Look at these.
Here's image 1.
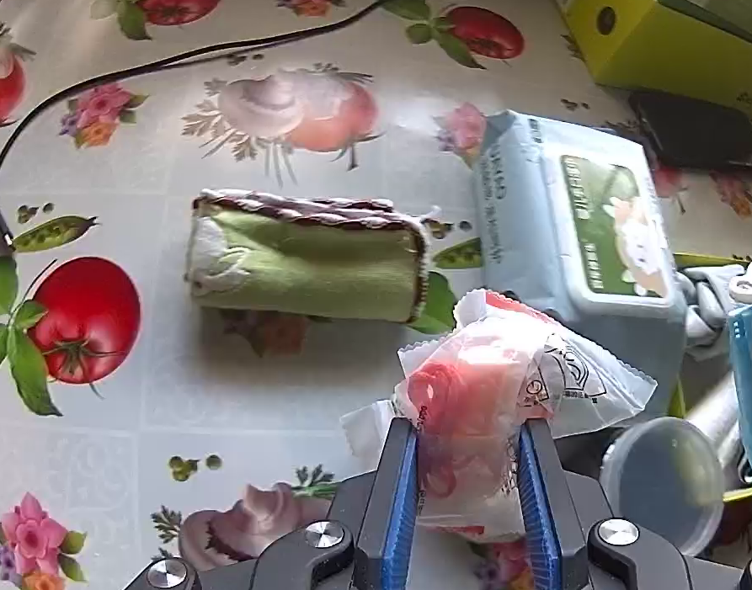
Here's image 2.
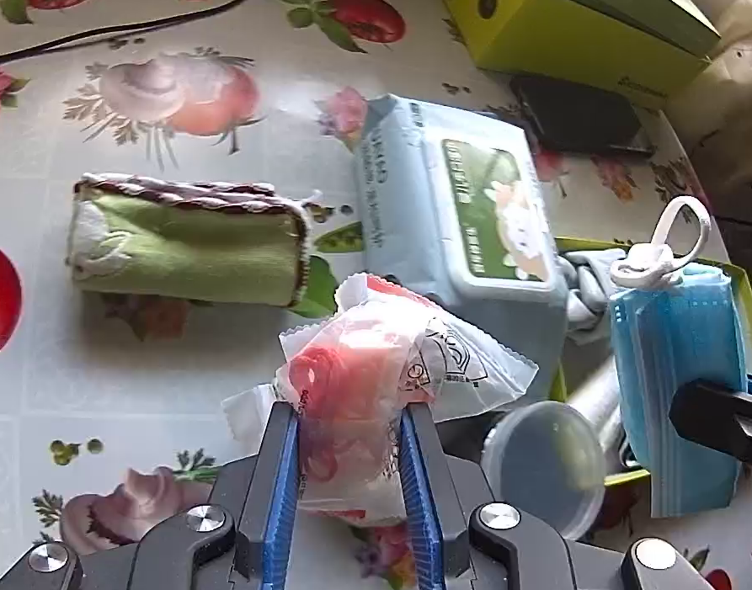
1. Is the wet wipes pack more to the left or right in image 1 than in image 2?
right
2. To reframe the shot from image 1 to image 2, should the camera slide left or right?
right
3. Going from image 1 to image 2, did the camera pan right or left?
right
